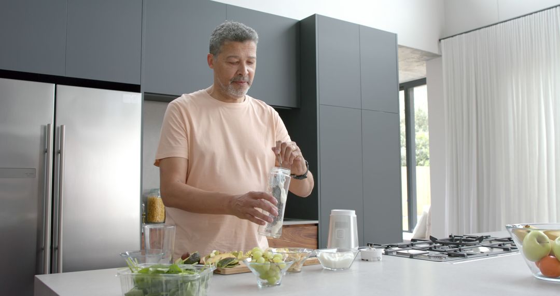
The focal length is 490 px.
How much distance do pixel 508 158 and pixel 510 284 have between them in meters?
3.53

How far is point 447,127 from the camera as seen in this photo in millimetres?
4934

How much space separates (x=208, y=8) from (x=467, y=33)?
277 cm

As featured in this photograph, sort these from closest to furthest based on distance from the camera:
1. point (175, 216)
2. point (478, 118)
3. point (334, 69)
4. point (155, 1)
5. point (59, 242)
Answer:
point (175, 216) < point (59, 242) < point (155, 1) < point (334, 69) < point (478, 118)

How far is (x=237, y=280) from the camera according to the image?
1.27 metres

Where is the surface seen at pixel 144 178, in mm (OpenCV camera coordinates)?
(-958, 219, 3449)

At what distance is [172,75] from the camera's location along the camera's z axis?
10.6ft

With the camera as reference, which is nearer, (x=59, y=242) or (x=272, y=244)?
(x=59, y=242)

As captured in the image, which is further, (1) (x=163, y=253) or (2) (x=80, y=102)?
(2) (x=80, y=102)

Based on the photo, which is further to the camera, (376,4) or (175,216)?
(376,4)

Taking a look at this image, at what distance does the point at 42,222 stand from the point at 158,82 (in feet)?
3.64

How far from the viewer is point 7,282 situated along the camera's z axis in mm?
2482

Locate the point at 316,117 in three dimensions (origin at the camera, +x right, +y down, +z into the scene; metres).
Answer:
(0.27, -0.23, 3.67)

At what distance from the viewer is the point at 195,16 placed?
335 cm

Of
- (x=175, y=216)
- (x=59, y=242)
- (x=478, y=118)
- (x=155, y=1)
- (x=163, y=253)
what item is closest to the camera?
(x=163, y=253)

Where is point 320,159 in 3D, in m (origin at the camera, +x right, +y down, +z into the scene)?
(0.31, 0.08, 3.65)

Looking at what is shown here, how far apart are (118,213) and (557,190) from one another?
11.4ft

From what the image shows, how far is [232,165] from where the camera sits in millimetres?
1864

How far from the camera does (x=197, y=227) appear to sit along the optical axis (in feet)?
5.90

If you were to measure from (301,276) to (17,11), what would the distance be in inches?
90.2

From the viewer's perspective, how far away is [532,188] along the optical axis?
4215 millimetres

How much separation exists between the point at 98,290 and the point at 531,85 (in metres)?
4.18

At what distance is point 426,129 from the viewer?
574 centimetres
